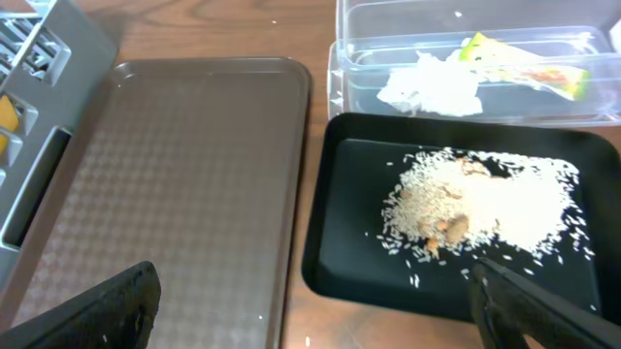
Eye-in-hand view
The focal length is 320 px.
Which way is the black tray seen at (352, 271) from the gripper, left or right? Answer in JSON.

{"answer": "right"}

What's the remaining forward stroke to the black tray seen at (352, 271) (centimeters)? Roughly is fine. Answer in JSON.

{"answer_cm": 17}

